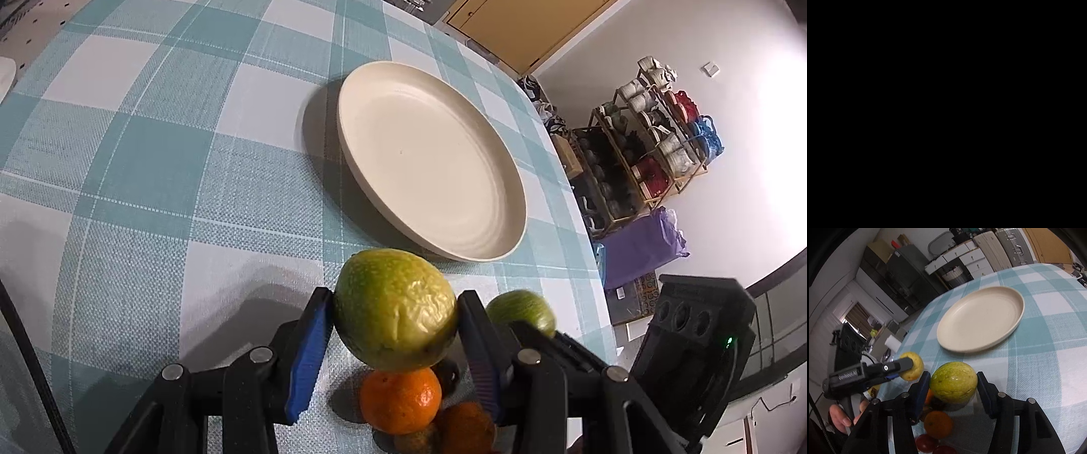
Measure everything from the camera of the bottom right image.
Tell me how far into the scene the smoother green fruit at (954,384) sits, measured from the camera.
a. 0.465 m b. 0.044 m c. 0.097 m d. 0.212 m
c

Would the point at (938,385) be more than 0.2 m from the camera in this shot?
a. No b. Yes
a

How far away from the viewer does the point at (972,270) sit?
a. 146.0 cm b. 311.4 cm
a

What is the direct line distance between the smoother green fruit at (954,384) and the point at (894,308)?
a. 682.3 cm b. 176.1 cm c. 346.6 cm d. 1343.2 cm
c

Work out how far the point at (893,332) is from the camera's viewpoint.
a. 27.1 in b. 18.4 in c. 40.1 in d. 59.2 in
d

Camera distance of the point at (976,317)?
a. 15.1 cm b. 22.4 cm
b

